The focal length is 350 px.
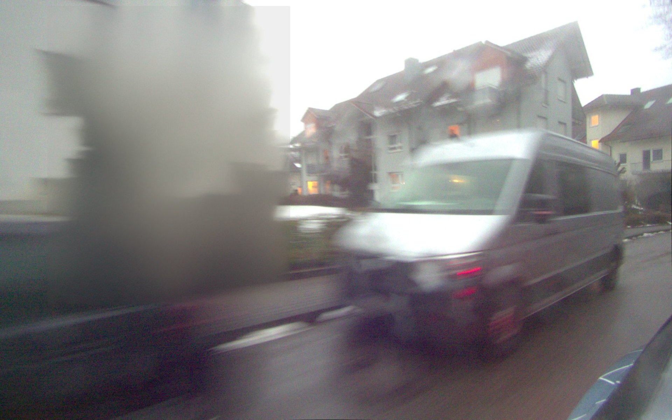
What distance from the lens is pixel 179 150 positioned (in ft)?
31.7

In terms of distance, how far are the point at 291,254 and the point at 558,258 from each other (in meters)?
4.12

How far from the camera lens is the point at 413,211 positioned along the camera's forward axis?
13.4ft

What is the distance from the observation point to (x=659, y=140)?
114 ft

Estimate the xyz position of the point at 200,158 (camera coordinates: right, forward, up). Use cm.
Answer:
(-378, 1003, 133)

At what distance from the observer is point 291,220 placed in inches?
296

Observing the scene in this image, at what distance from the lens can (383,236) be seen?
3.81m

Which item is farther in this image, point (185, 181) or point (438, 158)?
point (185, 181)

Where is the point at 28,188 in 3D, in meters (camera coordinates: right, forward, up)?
(-6.78, 7.76, 0.38)

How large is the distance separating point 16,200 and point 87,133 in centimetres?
204

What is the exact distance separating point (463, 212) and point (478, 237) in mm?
435

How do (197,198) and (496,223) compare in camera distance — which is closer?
(496,223)

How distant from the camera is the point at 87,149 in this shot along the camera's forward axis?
27.6 ft

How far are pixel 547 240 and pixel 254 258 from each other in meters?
4.26

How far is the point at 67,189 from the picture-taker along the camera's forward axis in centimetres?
826

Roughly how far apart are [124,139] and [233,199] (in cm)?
322

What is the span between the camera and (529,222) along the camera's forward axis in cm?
381

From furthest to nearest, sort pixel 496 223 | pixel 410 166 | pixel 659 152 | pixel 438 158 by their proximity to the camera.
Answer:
pixel 659 152
pixel 410 166
pixel 438 158
pixel 496 223

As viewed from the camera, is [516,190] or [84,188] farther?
[84,188]

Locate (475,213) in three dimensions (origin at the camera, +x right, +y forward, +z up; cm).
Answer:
(149, 359, -8)

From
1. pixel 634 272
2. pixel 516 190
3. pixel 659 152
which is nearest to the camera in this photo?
pixel 516 190

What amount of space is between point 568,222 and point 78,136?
32.9 ft

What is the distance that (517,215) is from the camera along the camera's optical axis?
143 inches
